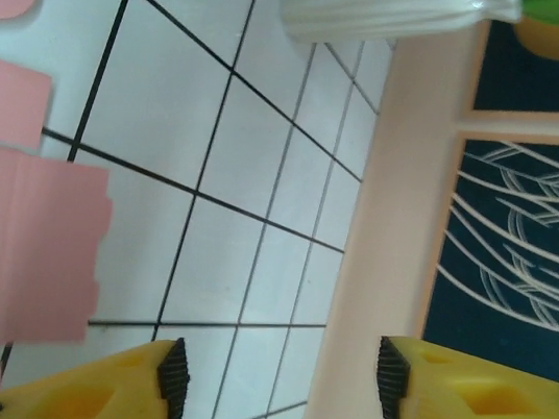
(1) Can you tell how far the spot at pixel (281, 76) is from the camera?
1) 37 cm
2) 24 cm
Solution: 1)
(2) Work out whether the spot at pixel (372, 143) or the spot at pixel (7, 229) is the more distant one.
1) the spot at pixel (7, 229)
2) the spot at pixel (372, 143)
Solution: 2)
(3) depth of the spot at pixel (396, 327)
1) 24 cm
2) 54 cm
3) 36 cm
Solution: 2)
(4) If I'm looking through this camera, how far away is the spot at pixel (210, 182)?
1) 5 cm
2) 32 cm
3) 9 cm
4) 17 cm
Solution: 2)
(5) Determine the distance from the spot at pixel (372, 143) to the spot at pixel (7, 229).
1) 83 cm
2) 48 cm
Solution: 2)
(6) Please give distance of the spot at pixel (59, 153) from the spot at pixel (281, 76).
1) 22 cm
2) 40 cm
3) 73 cm
Solution: 1)
(7) Check: the spot at pixel (59, 251) nearer than 10 cm to camera?
1) Yes
2) No
Solution: 2)
